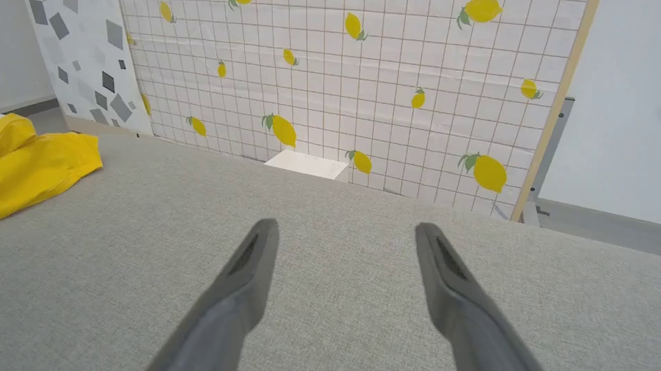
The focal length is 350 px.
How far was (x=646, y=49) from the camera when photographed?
0.74 meters

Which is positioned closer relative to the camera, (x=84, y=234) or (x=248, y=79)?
(x=84, y=234)

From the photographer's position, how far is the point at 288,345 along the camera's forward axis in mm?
234

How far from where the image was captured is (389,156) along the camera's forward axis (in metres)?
0.93

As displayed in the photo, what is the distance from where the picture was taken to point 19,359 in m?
0.22

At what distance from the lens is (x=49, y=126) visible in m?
1.52

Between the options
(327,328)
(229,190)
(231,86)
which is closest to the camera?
(327,328)

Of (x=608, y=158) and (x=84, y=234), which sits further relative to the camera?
(x=608, y=158)

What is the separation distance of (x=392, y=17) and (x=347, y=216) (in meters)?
0.59

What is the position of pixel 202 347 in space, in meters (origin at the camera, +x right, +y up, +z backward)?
(-0.025, -0.031, -0.064)

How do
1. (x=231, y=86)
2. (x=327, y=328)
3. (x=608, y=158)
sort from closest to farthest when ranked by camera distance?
(x=327, y=328) < (x=608, y=158) < (x=231, y=86)

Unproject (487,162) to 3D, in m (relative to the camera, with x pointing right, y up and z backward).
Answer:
(0.381, 0.055, -0.827)

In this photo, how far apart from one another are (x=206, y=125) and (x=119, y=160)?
0.69 metres

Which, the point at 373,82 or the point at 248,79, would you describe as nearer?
the point at 373,82

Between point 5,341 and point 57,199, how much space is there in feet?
0.66

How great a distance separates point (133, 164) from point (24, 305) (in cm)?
25.5

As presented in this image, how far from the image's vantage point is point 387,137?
0.91m

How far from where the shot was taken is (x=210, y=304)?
74 mm

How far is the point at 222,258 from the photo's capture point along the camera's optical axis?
1.004 ft

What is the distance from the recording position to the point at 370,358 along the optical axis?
0.745 ft

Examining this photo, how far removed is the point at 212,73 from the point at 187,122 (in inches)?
8.73

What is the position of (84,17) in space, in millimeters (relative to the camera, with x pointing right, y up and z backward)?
(-827, 566, -1153)

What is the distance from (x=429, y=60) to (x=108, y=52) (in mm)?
1084
